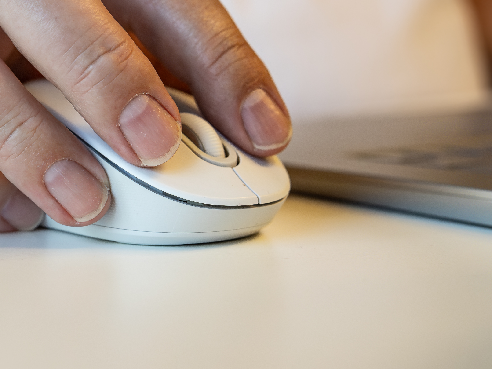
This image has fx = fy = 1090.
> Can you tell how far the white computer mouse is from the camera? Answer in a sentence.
The white computer mouse is at a depth of 23.8 cm.
